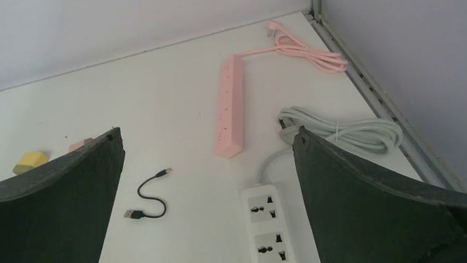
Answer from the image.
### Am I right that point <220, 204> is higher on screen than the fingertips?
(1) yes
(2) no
2

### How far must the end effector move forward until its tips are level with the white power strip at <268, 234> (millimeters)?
13 millimeters

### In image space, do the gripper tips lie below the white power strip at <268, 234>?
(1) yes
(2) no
2

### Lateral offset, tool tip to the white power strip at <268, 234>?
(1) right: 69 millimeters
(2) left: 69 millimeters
1

